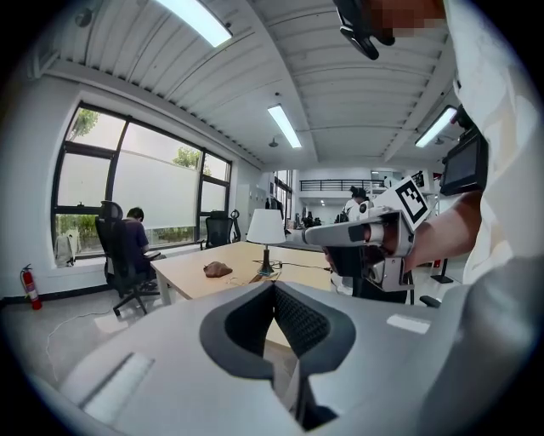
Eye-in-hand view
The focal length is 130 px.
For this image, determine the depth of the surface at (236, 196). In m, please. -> 3.28 m
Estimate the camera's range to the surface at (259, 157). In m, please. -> 3.85 m
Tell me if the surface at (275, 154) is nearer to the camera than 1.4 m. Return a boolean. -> false
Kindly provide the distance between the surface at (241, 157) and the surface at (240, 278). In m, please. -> 3.39 m
